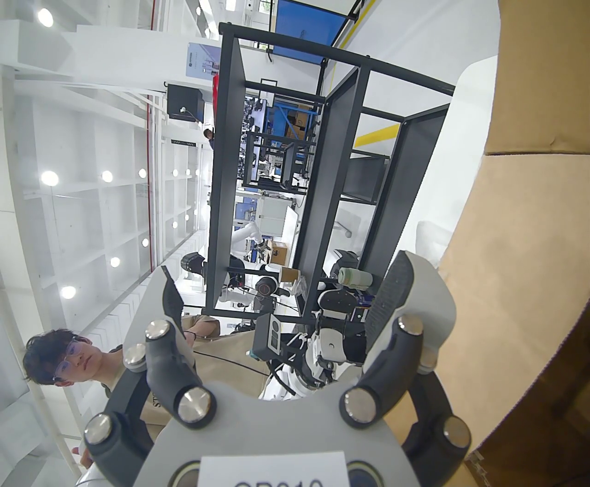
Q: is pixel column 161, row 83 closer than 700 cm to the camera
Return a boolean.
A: true
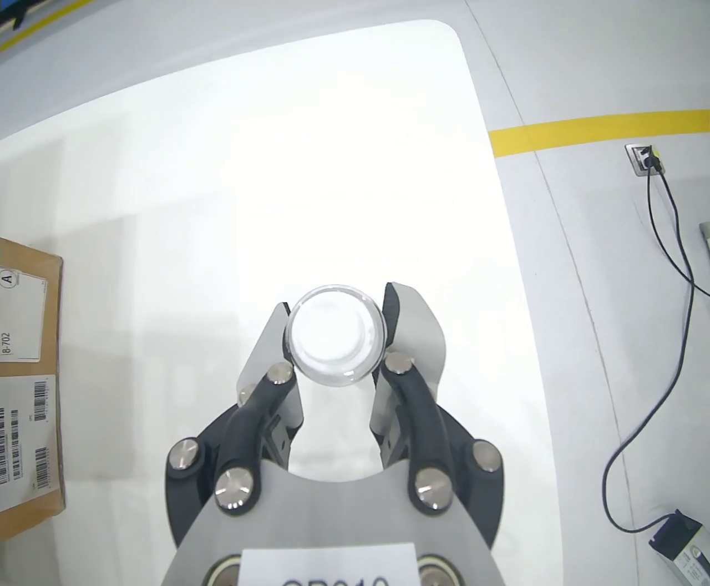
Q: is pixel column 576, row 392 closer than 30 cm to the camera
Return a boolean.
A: false
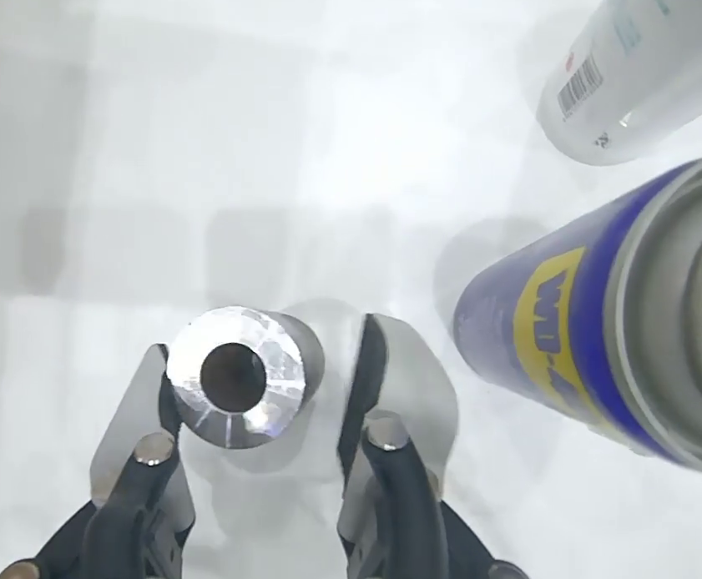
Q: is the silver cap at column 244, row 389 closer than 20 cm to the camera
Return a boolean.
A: true
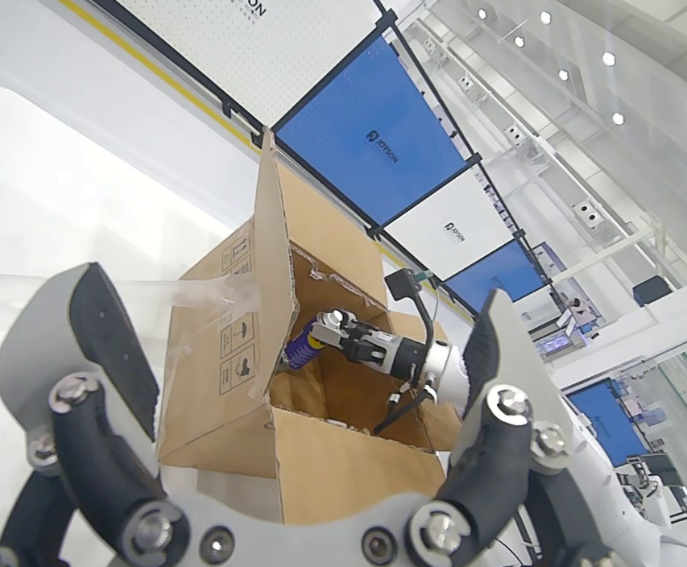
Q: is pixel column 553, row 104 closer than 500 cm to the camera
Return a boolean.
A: false
